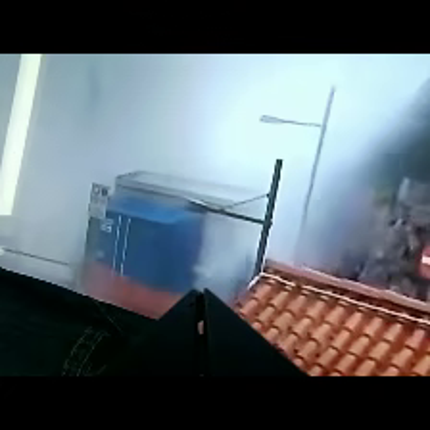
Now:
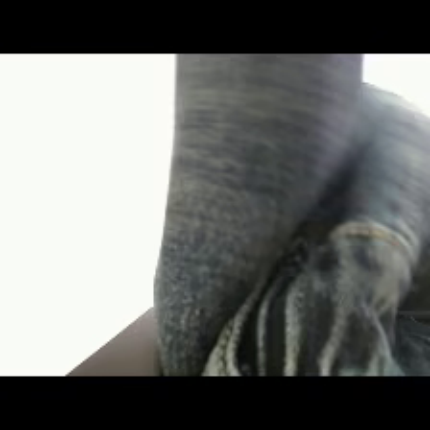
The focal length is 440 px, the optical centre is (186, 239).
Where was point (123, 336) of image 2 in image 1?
on the gripper
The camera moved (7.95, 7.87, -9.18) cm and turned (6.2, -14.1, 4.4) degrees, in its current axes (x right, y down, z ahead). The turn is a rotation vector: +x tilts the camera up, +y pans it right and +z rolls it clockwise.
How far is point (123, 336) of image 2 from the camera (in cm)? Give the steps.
In image 1: it moves with the camera, so can't triangulate
Estimated depth ~ 12.1 cm
